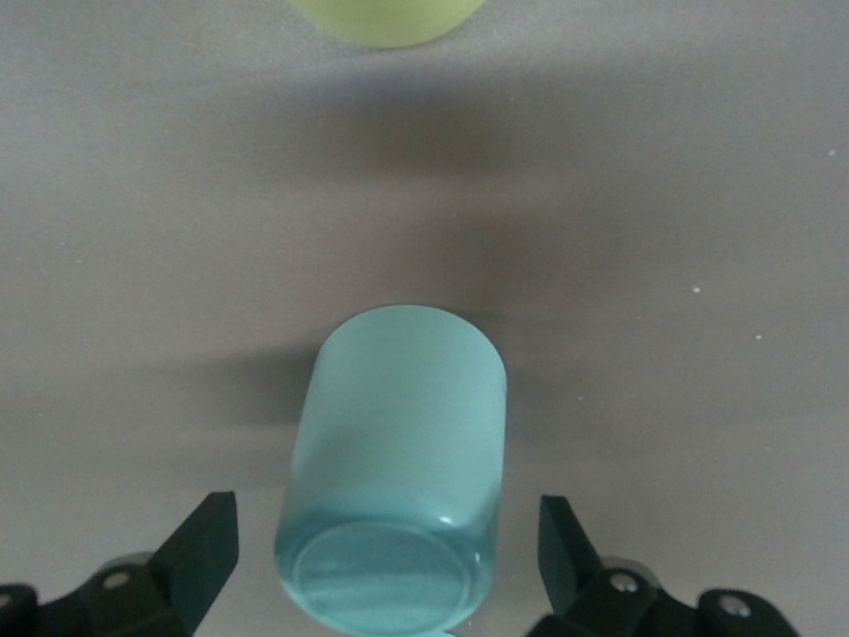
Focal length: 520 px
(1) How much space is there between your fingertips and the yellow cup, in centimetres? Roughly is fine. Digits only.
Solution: 14
